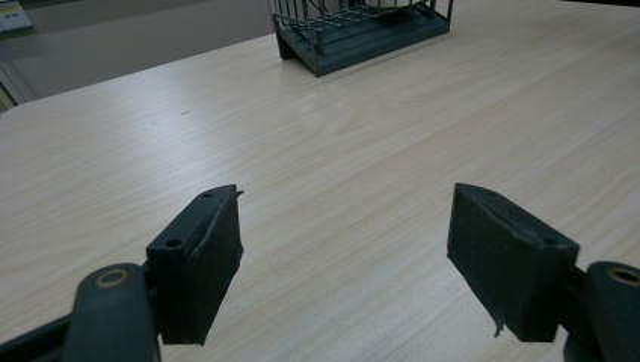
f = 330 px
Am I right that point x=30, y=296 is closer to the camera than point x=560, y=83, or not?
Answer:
Yes.
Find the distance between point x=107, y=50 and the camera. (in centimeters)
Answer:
131.4
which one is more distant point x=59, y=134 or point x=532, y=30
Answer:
point x=532, y=30
